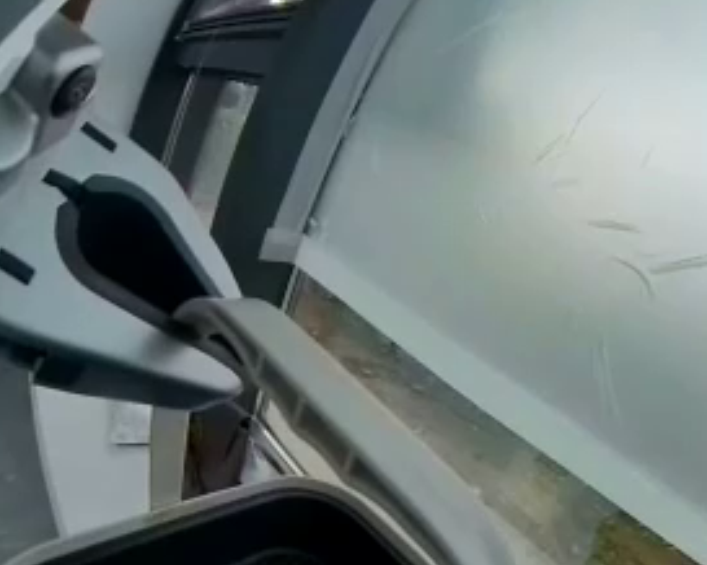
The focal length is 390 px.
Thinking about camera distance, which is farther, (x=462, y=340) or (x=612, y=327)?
(x=462, y=340)

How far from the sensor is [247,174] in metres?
0.58

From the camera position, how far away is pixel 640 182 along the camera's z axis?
11.63 inches

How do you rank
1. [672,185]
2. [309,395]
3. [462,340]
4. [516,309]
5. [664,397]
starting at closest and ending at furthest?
[309,395] → [664,397] → [672,185] → [516,309] → [462,340]

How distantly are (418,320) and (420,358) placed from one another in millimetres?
47

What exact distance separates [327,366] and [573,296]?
11.52 inches

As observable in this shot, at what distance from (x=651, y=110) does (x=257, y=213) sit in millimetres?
505

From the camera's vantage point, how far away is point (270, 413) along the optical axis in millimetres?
781

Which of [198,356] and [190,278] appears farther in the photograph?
[190,278]

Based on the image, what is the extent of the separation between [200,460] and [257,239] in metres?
0.33

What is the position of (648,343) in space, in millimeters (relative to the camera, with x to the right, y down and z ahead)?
(245, 39, 267)

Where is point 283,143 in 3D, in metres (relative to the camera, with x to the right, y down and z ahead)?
(-0.100, -0.189, 0.582)

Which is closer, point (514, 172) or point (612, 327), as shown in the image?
point (612, 327)

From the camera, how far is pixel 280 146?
0.58m

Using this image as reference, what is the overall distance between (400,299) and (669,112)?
0.35 metres

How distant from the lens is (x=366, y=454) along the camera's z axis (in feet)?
0.32

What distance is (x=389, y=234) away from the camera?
523 mm

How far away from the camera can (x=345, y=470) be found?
10.2 cm

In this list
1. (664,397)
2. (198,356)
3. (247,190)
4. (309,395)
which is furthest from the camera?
(247,190)

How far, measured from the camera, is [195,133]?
1.21 meters

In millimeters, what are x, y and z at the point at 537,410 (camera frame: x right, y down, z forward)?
(175, 121, 339)

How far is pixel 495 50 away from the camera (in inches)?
17.44

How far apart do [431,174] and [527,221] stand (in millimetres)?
147
